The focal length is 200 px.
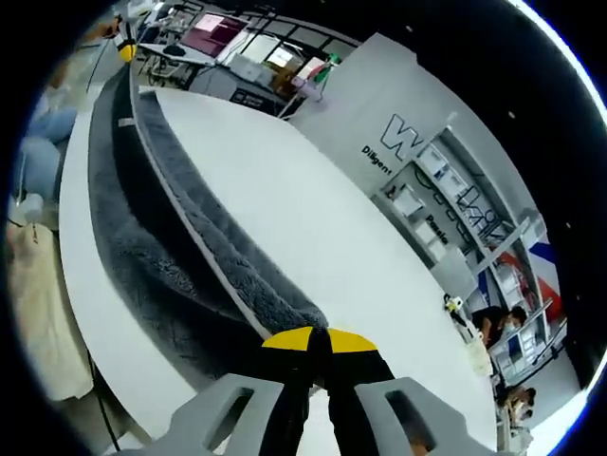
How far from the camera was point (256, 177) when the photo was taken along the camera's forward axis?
1.349 feet

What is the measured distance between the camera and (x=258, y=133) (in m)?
0.617

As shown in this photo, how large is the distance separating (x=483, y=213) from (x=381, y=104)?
2047 mm

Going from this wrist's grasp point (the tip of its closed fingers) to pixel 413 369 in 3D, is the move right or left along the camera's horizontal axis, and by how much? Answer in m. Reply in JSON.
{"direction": "right", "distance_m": 0.196}

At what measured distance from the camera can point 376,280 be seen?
1.555 feet

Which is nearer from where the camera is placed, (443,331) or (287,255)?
(287,255)

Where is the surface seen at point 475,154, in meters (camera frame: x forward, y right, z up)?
(1.904, 2.155, 1.127)

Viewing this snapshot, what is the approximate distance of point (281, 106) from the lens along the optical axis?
2.418 metres

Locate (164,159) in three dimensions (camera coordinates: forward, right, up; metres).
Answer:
(0.224, -0.231, 0.120)

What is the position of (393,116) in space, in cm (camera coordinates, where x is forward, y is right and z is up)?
(221.9, 103.9, 164.0)

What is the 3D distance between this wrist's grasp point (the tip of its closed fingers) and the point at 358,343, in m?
0.039

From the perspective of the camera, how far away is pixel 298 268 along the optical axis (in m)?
0.313

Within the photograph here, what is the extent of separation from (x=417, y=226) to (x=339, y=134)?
1622 millimetres

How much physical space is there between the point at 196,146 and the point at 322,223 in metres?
0.337

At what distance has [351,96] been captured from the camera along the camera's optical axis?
7.359ft

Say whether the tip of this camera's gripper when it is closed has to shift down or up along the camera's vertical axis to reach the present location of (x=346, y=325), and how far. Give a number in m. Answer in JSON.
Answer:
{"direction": "down", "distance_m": 0.084}

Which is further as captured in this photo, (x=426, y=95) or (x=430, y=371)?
(x=426, y=95)

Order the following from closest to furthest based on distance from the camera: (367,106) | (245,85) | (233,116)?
(233,116) → (245,85) → (367,106)

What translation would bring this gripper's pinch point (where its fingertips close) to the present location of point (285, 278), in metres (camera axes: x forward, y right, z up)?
(0.126, -0.050, 0.003)

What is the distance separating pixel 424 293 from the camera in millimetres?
699

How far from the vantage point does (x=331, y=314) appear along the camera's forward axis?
293 mm

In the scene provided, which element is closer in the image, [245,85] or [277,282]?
[277,282]

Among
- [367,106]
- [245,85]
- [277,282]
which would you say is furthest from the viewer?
[367,106]

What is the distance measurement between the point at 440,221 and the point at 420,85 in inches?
77.44

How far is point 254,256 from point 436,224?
276.9 centimetres

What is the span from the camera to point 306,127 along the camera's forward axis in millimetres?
2591

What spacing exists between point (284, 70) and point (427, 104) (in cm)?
204.8
